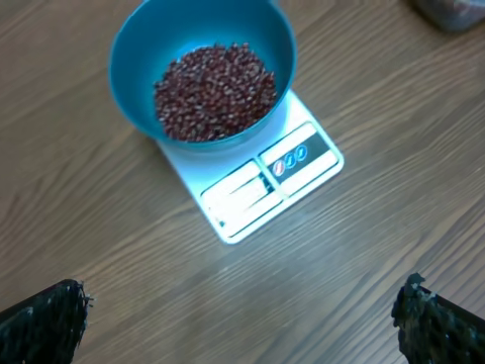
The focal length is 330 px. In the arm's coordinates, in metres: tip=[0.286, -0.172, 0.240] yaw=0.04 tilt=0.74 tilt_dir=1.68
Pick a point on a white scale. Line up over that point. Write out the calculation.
White scale: at (247, 181)
Spot straight below the gripper: (257, 285)
Error right in the image ≈ -0.010 m
Error up in the image ≈ 0.104 m
Image right, in the arm's axes = (cos(yaw), sin(yaw)) = (cos(0.04), sin(0.04)) = (0.999, 0.040)
Image up, in the arm's axes = (-sin(yaw), cos(yaw)) = (-0.040, 0.999)
Move = error right * image right + error up * image up = -0.010 * (0.999, 0.040) + 0.104 * (-0.040, 0.999) = (-0.014, 0.103) m
Target = tip + move = (0.286, -0.172) + (-0.014, 0.103) = (0.272, -0.069) m
Length of the move = sqrt((-0.014)^2 + 0.103^2) = 0.104 m
Lined up before the move (within 0.02 m)? 0.104 >= 0.02, so no
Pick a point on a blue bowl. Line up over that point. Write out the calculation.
Blue bowl: at (173, 26)
Spot straight below the gripper: (257, 285)
Error right in the image ≈ -0.086 m
Error up in the image ≈ 0.258 m
Image right, in the arm's axes = (cos(yaw), sin(yaw)) = (cos(0.04), sin(0.04)) = (0.999, 0.040)
Image up, in the arm's axes = (-sin(yaw), cos(yaw)) = (-0.040, 0.999)
Move = error right * image right + error up * image up = -0.086 * (0.999, 0.040) + 0.258 * (-0.040, 0.999) = (-0.096, 0.254) m
Target = tip + move = (0.286, -0.172) + (-0.096, 0.254) = (0.190, 0.082) m
Length of the move = sqrt((-0.096)^2 + 0.254^2) = 0.272 m
Lined up before the move (within 0.02 m)? 0.272 >= 0.02, so no
